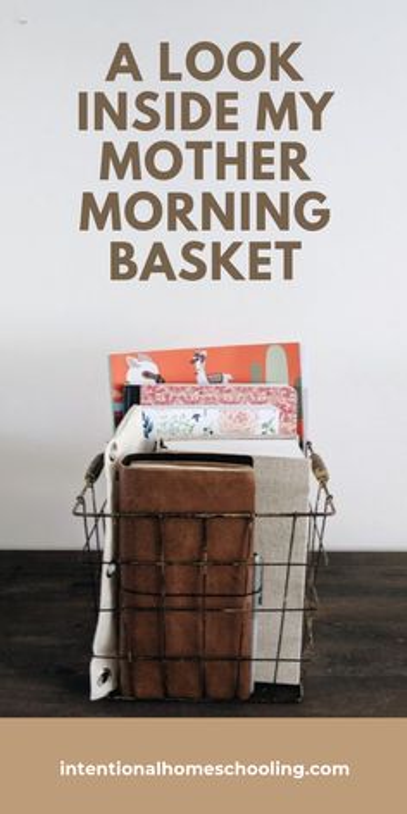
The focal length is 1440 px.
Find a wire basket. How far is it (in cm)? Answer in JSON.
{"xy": [214, 602], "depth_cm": 134.5}
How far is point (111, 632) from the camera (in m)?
1.38
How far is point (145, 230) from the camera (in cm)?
176.1
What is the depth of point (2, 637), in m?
1.52
